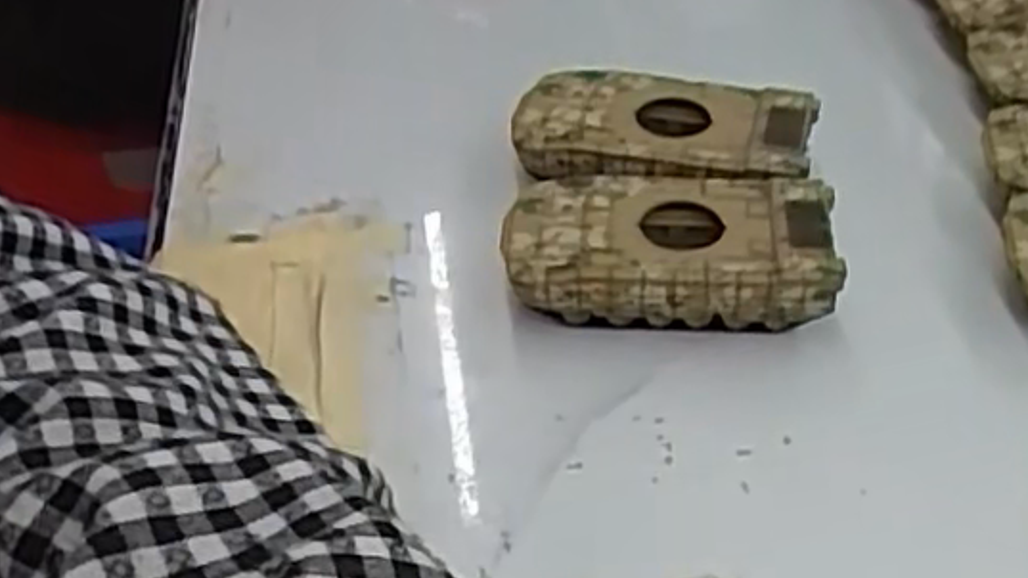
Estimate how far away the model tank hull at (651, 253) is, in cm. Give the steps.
Endpoints: (501, 257), (846, 262)
Real size ≈ 10.4 cm
Apparent size = √((846 − 501)² + (262 − 257)²) = 345 px
Focal length ≈ 1220 px
Depth = focal length × real size ÷ apparent size = 1220 × 10.4 ÷ 345 = 36.8 cm
